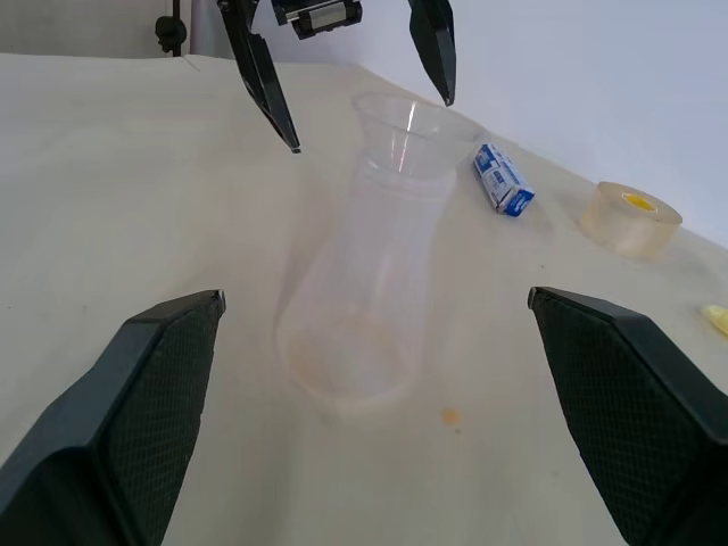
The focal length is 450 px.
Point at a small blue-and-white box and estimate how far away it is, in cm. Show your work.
Location: (509, 190)
Endpoints: (487, 191), (515, 170)
Apparent size = √((515 − 487)² + (191 − 170)²) = 35 px
Actual size ≈ 3.8 cm
Distance from the camera = focal length × actual size ÷ apparent size = 450 × 3.8 ÷ 35 = 48.9 cm
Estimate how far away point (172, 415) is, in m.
0.072
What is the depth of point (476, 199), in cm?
52.4
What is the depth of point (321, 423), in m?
0.231
